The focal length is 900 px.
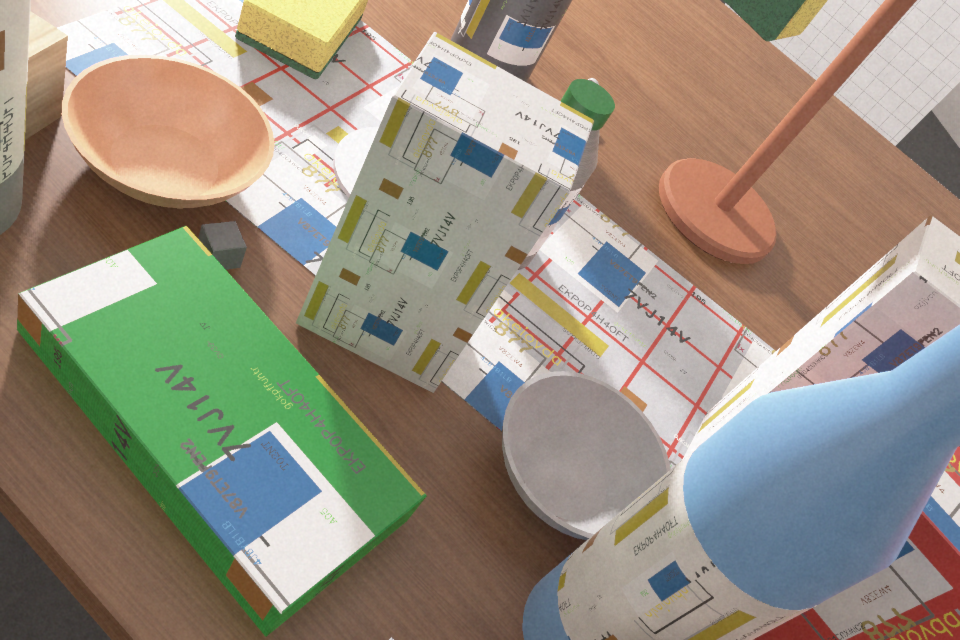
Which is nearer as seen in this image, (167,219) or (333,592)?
(333,592)

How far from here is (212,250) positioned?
1.648ft

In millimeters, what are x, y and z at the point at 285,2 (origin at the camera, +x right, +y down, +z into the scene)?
(-137, -224, 637)

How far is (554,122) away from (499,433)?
0.628 feet

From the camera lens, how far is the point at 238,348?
17.96 inches

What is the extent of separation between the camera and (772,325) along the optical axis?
2.294 feet

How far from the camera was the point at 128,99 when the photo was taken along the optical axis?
21.60 inches

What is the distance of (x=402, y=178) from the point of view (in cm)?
42.4

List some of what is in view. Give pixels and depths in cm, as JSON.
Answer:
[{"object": "cube", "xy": [224, 243], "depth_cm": 50.8}, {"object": "box", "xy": [443, 212], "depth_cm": 43.1}]

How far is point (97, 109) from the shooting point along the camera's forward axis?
53.1 centimetres

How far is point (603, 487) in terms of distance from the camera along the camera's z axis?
0.532 metres

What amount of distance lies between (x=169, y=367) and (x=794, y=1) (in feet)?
1.216

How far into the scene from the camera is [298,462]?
432mm

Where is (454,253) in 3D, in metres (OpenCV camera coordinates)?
(-0.013, -0.033, 0.448)

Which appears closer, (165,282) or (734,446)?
(734,446)

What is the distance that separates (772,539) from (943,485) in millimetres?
122

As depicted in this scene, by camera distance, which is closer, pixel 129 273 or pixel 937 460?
pixel 937 460

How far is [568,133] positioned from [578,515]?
0.217m
